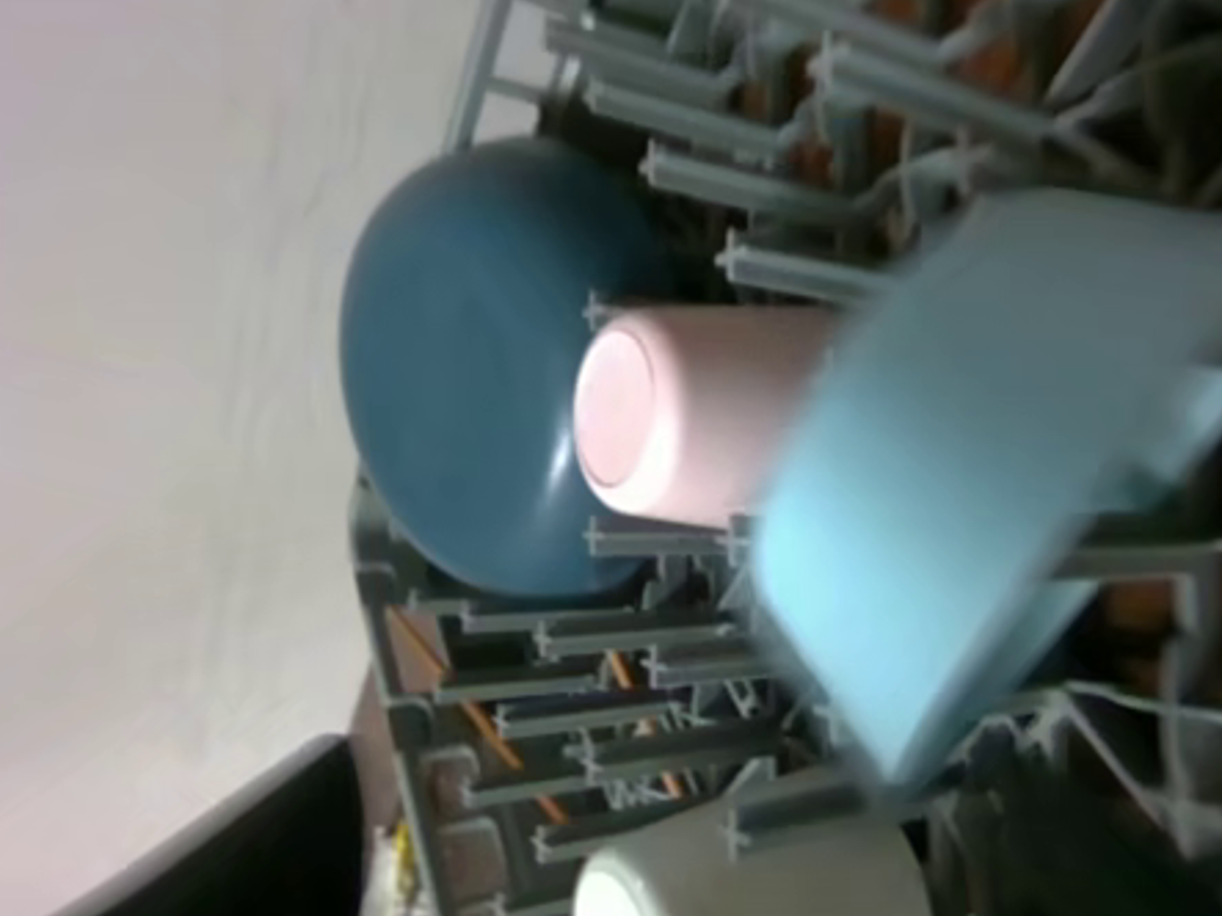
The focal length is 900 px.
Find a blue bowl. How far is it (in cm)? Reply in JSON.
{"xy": [464, 373], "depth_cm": 34.6}
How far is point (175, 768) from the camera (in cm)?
86.0
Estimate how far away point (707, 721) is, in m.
0.35
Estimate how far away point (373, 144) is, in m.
0.52
